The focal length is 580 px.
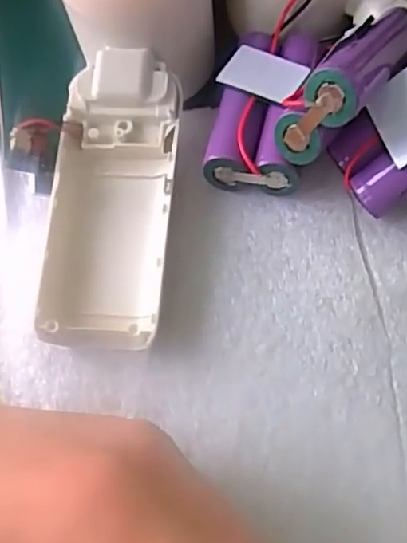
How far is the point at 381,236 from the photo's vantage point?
0.690 feet

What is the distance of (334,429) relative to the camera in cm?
18.4

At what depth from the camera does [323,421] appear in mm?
186

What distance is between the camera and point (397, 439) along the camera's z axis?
0.590 feet

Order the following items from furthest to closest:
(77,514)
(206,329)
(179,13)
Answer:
(179,13)
(206,329)
(77,514)

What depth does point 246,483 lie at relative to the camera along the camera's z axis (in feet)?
0.587

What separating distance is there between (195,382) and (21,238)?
0.093 m

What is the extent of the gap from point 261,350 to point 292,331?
13 millimetres

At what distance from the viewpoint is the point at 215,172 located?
0.710ft

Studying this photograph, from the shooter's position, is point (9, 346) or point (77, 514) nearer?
point (77, 514)

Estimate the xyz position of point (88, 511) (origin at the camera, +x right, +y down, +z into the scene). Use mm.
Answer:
(-24, 50, 119)

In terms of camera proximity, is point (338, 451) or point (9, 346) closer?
point (338, 451)

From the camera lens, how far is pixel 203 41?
0.258 metres

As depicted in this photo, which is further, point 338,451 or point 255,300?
point 255,300

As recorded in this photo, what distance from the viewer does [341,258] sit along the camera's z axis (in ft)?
0.684

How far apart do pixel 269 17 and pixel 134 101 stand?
0.207 feet

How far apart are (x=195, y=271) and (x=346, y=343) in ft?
0.202

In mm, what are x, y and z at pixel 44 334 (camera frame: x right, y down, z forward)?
(-54, 22, 203)

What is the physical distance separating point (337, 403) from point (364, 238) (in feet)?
0.205

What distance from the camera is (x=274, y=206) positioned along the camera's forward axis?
222 mm

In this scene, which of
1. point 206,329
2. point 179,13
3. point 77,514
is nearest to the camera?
point 77,514

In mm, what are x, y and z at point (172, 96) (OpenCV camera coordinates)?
(-10, -63, 220)

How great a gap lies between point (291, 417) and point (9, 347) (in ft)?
0.346
